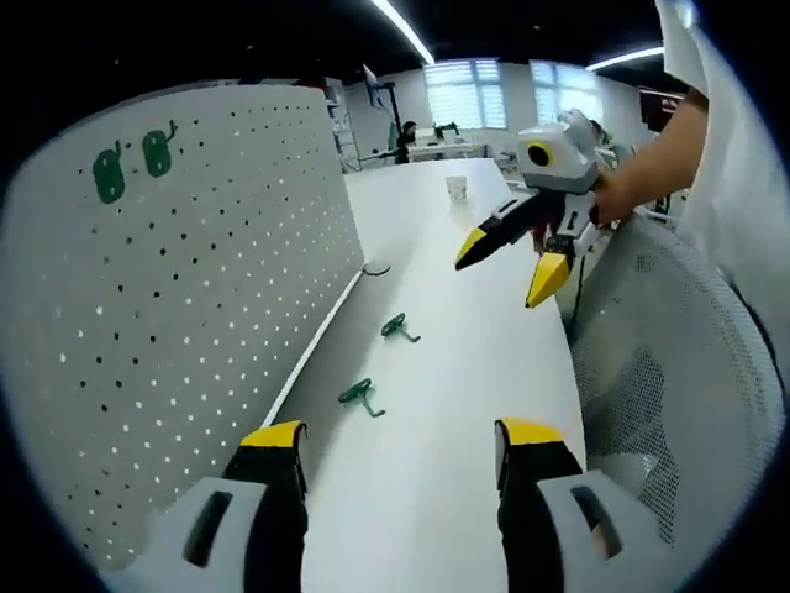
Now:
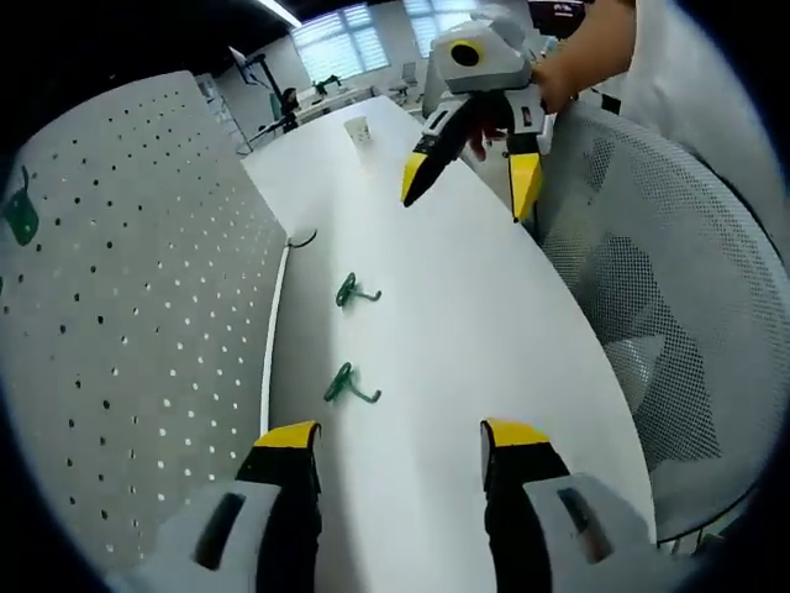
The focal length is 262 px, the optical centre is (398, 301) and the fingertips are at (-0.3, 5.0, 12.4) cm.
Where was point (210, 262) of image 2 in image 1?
[284, 268]
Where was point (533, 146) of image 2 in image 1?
[569, 248]
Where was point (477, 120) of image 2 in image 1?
[538, 214]
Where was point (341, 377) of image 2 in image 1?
[359, 388]
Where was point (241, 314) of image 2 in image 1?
[292, 321]
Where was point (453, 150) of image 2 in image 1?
[510, 235]
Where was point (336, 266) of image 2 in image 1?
[394, 302]
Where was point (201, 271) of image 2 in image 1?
[273, 272]
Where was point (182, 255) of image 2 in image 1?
[260, 254]
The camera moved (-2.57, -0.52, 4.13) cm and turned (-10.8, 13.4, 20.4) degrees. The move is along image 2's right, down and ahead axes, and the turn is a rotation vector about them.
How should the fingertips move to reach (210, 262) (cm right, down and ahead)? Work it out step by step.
Same point in image 1: (284, 268)
Lens distortion: too large to triangulate
Depth by eye ≈ 22.7 cm
Right of the camera ≈ -20.4 cm
Down from the camera ≈ -4.2 cm
Offset = (right, down, depth) - fingertips = (-20.4, -4.2, 22.7) - (-0.3, 5.0, 12.4) = (-20.1, -9.2, 10.3) cm
Would the fingertips close on that exact spot? no
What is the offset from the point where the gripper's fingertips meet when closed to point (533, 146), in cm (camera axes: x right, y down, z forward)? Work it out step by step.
Same point in image 1: (569, 248)
Lens distortion: noticeable, but triangulation still works here
Corrected for the turn = (569, 248) rotated by (10.8, -13.4, -20.4) degrees = (467, 158)
Parallax in x = 467 - 533 = -66 px
Pixels from centre = 467 - 398 = 69 px
Depth = (focal length · move right - pixels from centre · move ahead) / parallax = (262 · (-2.57) - 69 · 4.13) / (-66) = (-673.34 - 284.97) / (-66) = -958.31 / (-66) = 14.5 cm
Right of the camera ≈ 9.7 cm
Down from the camera ≈ -11.1 cm
Offset = (right, down, depth) - fingertips = (9.7, -11.1, 14.5) - (-0.3, 5.0, 12.4) = (10.0, -16.1, 2.1) cm
Would the fingertips close on that exact spot? no
